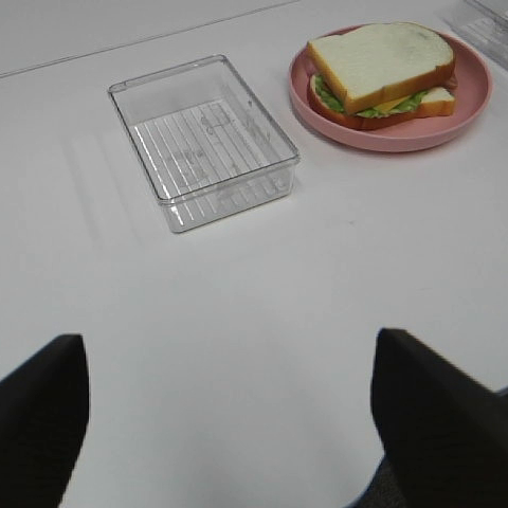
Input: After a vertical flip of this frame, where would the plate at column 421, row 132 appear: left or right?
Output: Right
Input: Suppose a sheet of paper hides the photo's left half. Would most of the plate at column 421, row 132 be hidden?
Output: No
